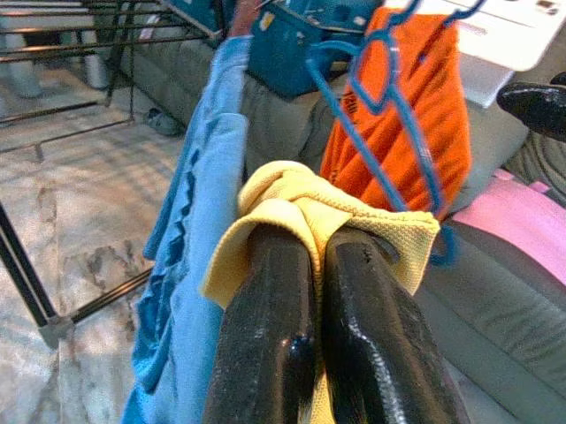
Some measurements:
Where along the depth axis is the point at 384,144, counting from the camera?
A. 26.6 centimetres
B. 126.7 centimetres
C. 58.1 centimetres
C. 58.1 centimetres
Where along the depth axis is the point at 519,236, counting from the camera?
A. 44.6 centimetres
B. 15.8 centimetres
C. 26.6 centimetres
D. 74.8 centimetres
D. 74.8 centimetres
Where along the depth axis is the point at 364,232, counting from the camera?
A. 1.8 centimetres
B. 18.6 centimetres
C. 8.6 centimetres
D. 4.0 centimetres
C. 8.6 centimetres
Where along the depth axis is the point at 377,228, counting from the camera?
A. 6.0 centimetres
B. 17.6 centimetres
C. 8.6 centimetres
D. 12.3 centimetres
C. 8.6 centimetres
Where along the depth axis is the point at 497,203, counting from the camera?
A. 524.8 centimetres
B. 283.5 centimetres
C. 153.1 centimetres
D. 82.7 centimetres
D. 82.7 centimetres
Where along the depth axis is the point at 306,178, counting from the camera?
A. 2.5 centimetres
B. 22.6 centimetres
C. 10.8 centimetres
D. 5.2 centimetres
C. 10.8 centimetres
